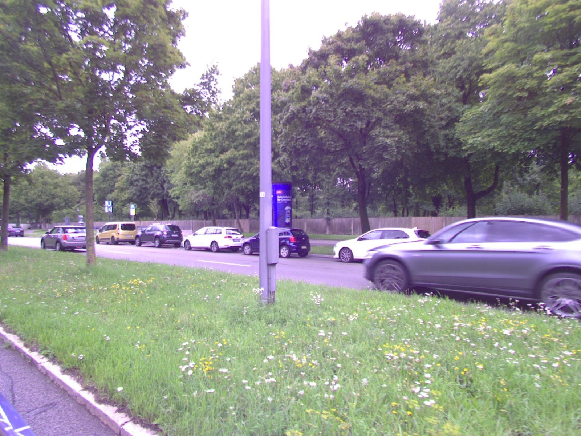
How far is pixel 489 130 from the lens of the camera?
1383cm

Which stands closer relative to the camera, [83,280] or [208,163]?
[83,280]

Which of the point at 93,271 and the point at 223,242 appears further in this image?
the point at 223,242

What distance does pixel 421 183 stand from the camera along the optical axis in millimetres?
22874

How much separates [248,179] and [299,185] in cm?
891

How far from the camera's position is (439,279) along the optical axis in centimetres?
676

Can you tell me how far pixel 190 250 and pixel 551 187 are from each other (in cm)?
4582

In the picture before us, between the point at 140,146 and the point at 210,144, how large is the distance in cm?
1857

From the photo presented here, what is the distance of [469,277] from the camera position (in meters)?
6.47

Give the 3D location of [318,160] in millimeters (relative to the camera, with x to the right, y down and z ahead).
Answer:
(1465, -2965, 19055)

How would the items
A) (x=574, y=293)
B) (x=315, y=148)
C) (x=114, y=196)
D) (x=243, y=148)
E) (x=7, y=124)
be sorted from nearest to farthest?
(x=574, y=293) < (x=7, y=124) < (x=315, y=148) < (x=243, y=148) < (x=114, y=196)

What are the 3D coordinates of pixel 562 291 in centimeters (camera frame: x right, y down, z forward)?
(417, 110, 568)

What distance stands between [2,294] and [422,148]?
17418 millimetres

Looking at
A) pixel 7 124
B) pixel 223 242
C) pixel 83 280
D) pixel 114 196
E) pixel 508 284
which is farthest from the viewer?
pixel 114 196

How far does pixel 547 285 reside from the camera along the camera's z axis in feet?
19.1

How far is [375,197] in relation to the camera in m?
41.3

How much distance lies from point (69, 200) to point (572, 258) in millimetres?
77331

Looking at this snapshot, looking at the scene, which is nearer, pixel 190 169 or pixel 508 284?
pixel 508 284

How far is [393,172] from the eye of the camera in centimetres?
2221

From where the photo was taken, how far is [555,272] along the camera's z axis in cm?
575

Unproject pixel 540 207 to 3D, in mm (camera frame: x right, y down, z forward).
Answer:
(19838, -828, 29398)

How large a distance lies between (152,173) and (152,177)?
0.90m

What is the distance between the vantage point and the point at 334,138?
49.5 feet
